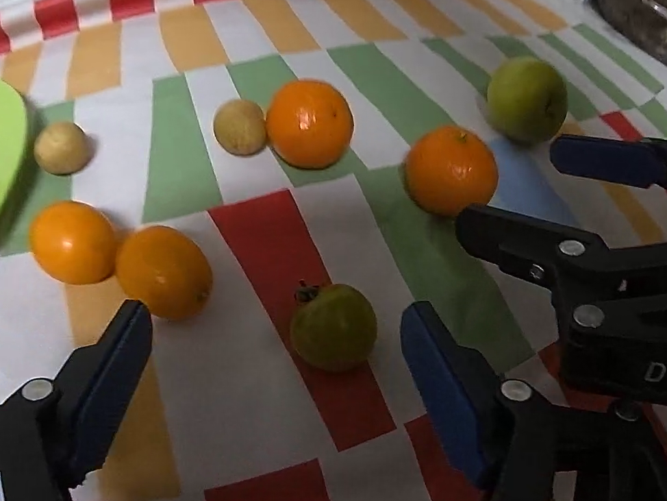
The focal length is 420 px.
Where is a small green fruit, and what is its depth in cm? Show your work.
Location: (332, 332)
Edge pixels: (290, 327), (376, 329)
Size in pixels = sqrt((376 - 290)^2 + (329 - 327)^2) = 86 px
Real size: about 2.8 cm
Distance = focal length * real size / size in pixels = 420 * 2.8 / 86 = 13.7 cm
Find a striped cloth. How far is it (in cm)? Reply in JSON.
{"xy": [259, 484], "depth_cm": 10.9}
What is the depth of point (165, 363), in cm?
13.6
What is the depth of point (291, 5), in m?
0.328
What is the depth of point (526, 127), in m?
0.197
